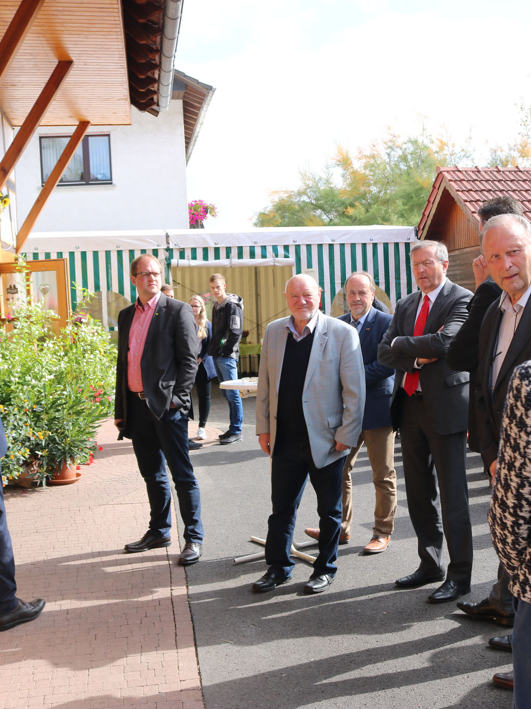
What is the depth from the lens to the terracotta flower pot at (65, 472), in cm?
762.5
